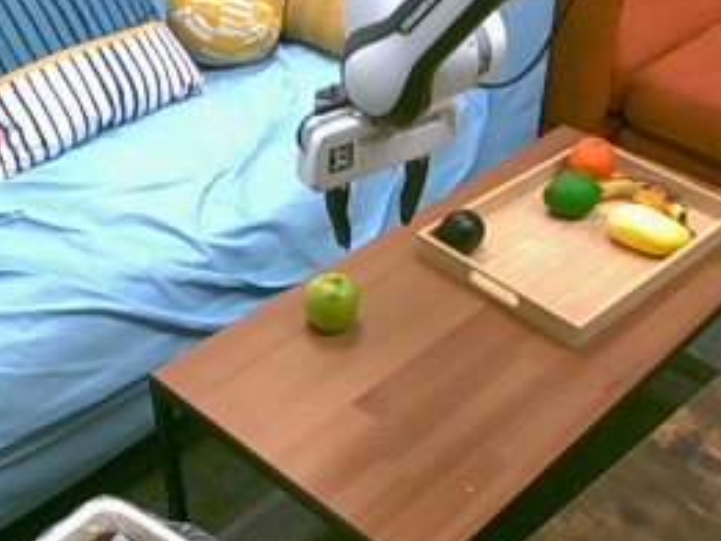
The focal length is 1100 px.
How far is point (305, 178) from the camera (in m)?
1.176
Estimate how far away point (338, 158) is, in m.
1.173
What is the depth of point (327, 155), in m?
1.162
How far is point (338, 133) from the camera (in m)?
1.155
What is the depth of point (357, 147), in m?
1.184
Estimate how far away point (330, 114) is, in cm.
115.7
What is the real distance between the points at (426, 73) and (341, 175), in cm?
23.8
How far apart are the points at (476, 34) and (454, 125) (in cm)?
21.4
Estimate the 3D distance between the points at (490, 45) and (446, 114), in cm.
18.5
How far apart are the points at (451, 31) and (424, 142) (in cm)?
30.7
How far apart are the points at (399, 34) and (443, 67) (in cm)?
6.6
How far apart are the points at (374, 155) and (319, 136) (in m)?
0.083
